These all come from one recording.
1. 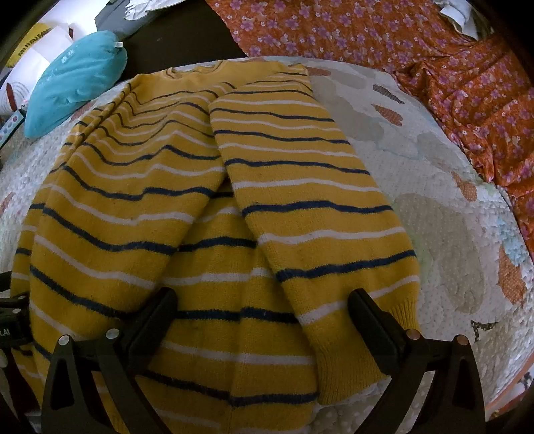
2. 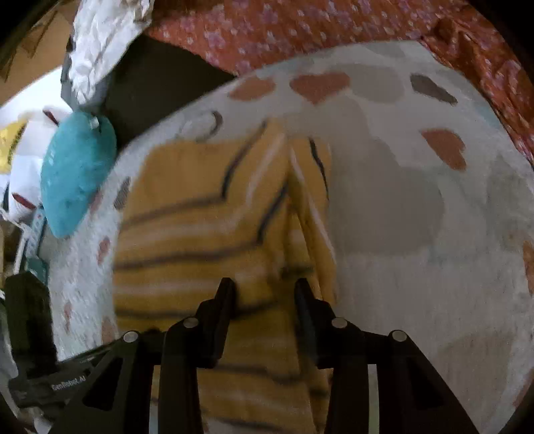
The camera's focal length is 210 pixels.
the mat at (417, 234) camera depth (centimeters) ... 13.2
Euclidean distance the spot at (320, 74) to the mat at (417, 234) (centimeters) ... 26.5
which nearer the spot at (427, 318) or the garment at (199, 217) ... spot at (427, 318)
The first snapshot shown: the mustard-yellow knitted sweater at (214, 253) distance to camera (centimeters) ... 11.5
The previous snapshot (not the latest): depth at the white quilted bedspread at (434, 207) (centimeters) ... 15.3
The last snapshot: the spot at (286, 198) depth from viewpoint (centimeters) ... 14.3
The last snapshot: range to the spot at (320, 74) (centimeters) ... 23.9
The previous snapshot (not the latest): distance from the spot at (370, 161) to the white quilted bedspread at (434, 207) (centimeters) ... 8.4
